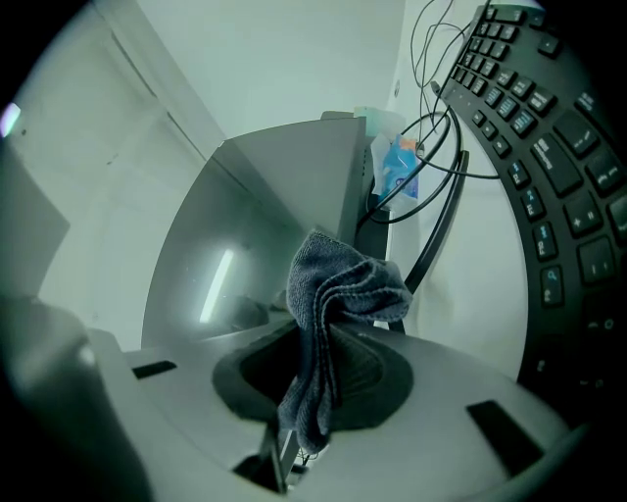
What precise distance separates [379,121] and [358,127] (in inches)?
6.65

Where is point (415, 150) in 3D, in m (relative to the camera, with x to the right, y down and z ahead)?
(0.183, -0.173, 0.202)

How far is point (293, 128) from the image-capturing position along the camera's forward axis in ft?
0.80

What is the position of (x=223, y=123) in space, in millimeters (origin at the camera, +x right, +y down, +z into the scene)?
(-1070, -1513, 1302)

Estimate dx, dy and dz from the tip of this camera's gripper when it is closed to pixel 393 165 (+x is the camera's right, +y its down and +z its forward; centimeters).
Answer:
(15.8, -20.8, 12.8)

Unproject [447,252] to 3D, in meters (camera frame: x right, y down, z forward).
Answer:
(0.150, 0.005, 0.131)

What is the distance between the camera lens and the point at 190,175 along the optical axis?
6.960 ft

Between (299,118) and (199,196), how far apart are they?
4.975 ft

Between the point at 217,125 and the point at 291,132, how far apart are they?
7.815 ft

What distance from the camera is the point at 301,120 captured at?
1.21m

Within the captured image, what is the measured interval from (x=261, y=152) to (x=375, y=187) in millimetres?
233

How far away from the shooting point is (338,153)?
0.643 ft

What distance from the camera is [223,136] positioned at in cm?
173.0

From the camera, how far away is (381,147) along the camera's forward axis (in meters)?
0.25

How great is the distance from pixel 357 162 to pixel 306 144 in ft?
0.32

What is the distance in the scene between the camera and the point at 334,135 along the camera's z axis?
0.690ft

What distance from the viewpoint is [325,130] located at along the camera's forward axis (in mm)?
220

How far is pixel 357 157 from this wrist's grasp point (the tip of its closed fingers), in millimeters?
213

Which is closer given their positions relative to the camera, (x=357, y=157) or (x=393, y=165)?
(x=357, y=157)

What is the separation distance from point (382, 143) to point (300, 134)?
16.5 centimetres

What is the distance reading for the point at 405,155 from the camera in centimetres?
21.9
